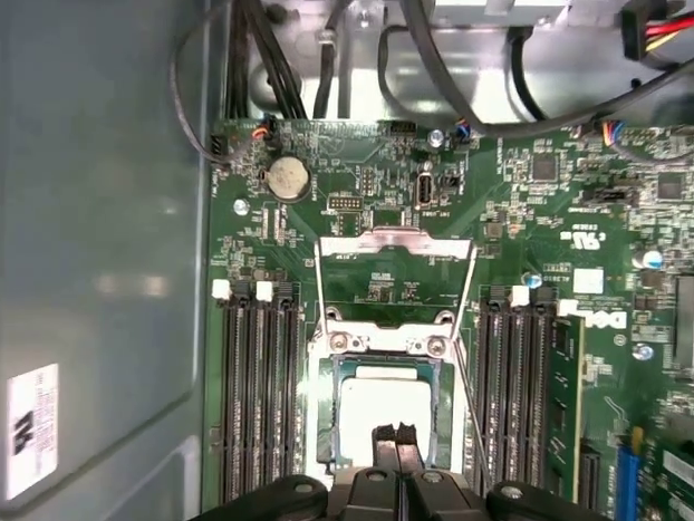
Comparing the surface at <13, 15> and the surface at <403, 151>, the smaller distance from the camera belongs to the surface at <13, 15>.
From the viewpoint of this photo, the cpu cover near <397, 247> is twenty-one centimetres away.
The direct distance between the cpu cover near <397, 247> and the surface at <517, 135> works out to seven centimetres.
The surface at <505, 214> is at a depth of twenty-one centimetres.
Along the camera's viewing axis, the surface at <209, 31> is twenty-one centimetres out.
